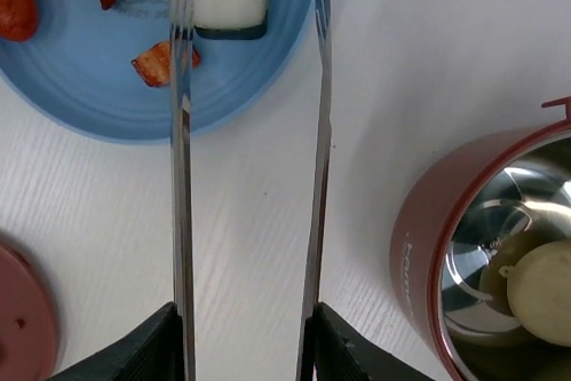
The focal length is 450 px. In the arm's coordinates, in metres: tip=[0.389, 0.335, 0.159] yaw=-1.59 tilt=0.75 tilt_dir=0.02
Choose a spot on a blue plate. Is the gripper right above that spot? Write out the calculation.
Blue plate: at (73, 71)
Spot straight below the gripper: (254, 250)
Error right in the picture ≈ -0.110 m
Error up in the picture ≈ 0.109 m
Picture right, in the arm's axes = (cos(yaw), sin(yaw)) = (cos(-1.59), sin(-1.59)) = (-0.019, -1.000)
Picture up, in the arm's axes = (-sin(yaw), cos(yaw)) = (1.000, -0.019)
Move = error right · picture right + error up · picture up = -0.110 · (-0.019, -1.000) + 0.109 · (1.000, -0.019) = (0.111, 0.108) m
New position = tip + move = (0.389, 0.335) + (0.111, 0.108) = (0.500, 0.443) m
Distance to move = √(0.111² + 0.108²) = 0.155 m
Lined up (within 0.02 m)? 0.155 ≥ 0.02, so no
